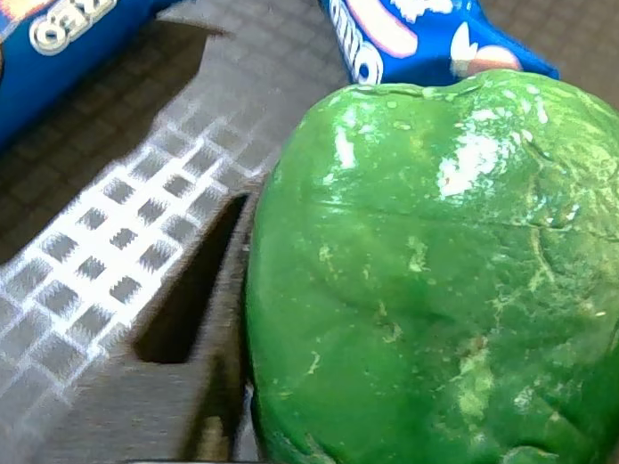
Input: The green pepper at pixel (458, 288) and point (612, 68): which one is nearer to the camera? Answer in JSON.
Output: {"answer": "green pepper at pixel (458, 288)"}
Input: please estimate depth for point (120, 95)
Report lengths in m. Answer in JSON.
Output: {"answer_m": 0.194}
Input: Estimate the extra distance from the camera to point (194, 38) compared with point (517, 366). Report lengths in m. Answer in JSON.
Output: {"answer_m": 0.130}
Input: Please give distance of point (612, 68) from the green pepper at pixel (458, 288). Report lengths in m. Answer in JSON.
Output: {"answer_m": 0.167}
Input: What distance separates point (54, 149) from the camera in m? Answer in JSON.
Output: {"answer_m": 0.183}
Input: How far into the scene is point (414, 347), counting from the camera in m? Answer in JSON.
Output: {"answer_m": 0.079}
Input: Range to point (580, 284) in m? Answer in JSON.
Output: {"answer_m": 0.077}
